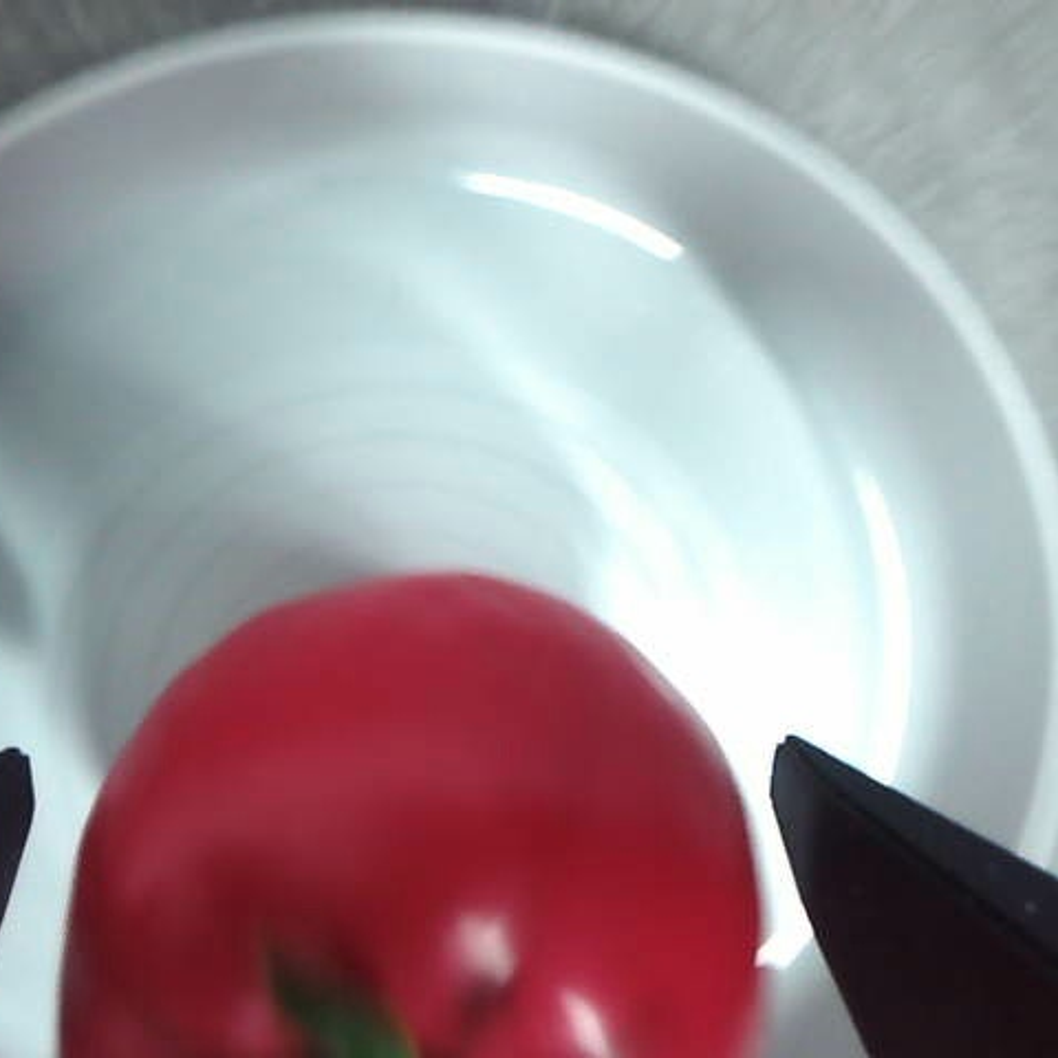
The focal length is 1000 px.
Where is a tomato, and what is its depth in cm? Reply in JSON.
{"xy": [413, 827], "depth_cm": 9.0}
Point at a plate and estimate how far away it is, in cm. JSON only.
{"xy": [920, 375], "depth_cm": 13.3}
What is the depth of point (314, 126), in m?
0.125
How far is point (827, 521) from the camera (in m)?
0.145
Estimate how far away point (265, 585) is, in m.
0.146
